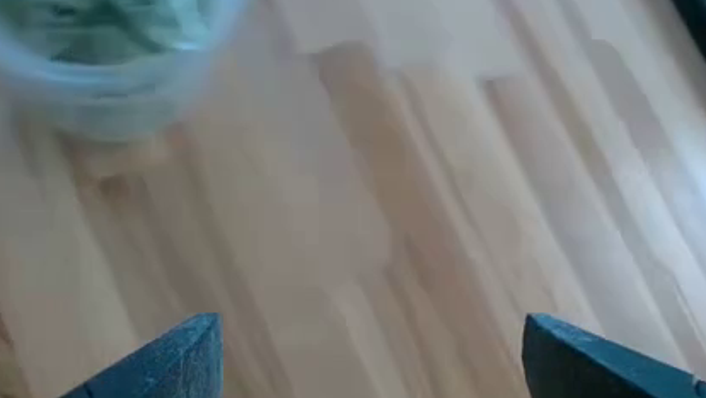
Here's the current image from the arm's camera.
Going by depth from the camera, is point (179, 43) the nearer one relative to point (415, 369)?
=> Yes.
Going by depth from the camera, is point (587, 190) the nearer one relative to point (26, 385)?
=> No.
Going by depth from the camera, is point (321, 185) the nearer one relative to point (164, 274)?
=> No.
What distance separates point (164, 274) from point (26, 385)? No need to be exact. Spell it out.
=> Seventy millimetres.
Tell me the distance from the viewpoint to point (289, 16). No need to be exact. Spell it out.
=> Three hundred three millimetres.
